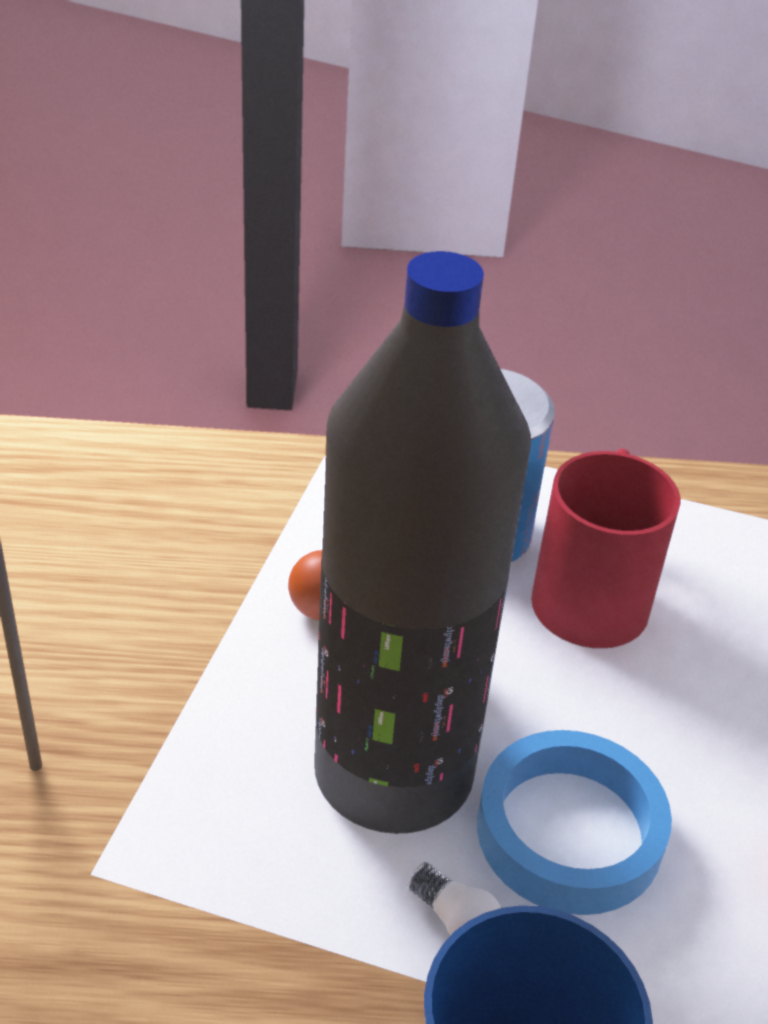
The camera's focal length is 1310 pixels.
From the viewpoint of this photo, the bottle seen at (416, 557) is 55.0 cm away.
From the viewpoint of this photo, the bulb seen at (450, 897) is 62.9 cm away.
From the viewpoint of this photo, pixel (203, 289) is 257.5 cm away.
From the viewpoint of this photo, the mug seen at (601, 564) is 74.4 cm away.
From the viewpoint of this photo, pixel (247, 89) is 190.7 cm away.
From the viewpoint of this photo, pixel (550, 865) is 64.5 cm away.
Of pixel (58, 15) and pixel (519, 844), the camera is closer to pixel (519, 844).
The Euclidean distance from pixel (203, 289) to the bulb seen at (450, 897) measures 208.0 cm.
